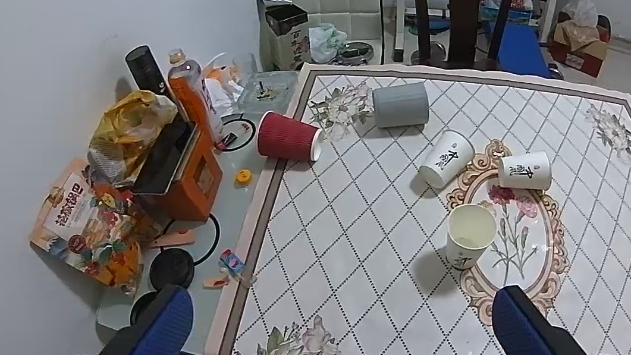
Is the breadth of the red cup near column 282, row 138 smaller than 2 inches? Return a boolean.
False
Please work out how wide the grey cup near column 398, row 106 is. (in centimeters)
Just about 10.7 centimeters.
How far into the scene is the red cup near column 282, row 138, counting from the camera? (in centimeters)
66.2 centimeters, roughly.
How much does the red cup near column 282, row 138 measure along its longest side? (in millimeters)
I'd put the red cup near column 282, row 138 at 119 millimeters.
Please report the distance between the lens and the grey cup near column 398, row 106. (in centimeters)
68.5 centimeters, roughly.
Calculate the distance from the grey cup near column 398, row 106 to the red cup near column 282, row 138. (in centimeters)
I get 22.7 centimeters.
